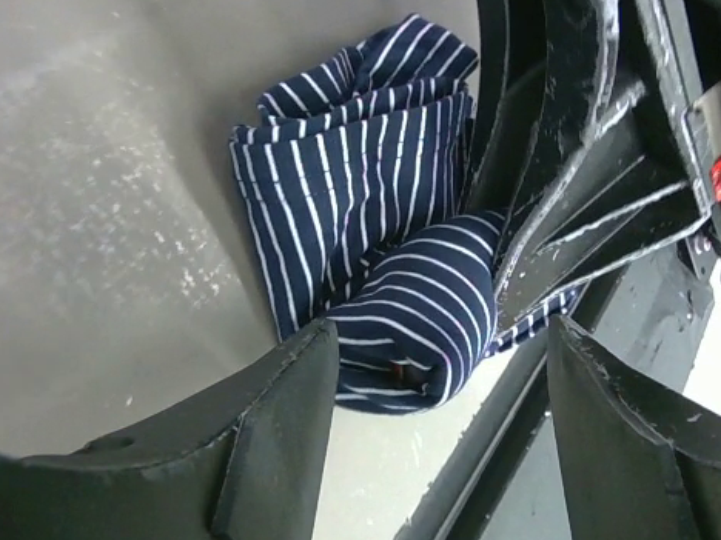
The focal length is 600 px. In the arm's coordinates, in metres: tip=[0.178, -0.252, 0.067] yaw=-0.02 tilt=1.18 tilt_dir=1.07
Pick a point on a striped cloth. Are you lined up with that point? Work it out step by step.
Striped cloth: pixel (352, 165)
Where the gripper would land, going straight down: (405, 331)
Offset right in the image ~ -0.001 m
Offset up in the image ~ 0.047 m
Image right, in the arm's axes = (cos(yaw), sin(yaw)) = (cos(-0.02), sin(-0.02)) = (1.000, -0.020)
Image up, in the arm's axes = (-sin(yaw), cos(yaw)) = (0.020, 1.000)
Move = offset right * image right + offset up * image up = -0.001 * (1.000, -0.020) + 0.047 * (0.020, 1.000) = (0.000, 0.047) m
Goal = tip + move = (0.178, -0.252) + (0.000, 0.047) = (0.178, -0.205) m
Distance to move = sqrt(0.000**2 + 0.047**2) = 0.047 m
Lined up (within 0.02 m)? 0.047 >= 0.02, so no
